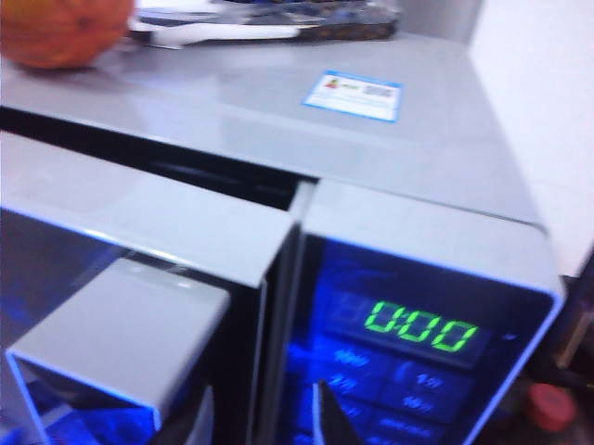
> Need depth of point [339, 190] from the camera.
140 mm
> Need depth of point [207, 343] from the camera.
97 mm
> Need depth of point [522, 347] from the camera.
125 mm
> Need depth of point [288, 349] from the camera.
149 mm
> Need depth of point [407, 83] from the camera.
246 mm
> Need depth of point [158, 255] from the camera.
108 mm
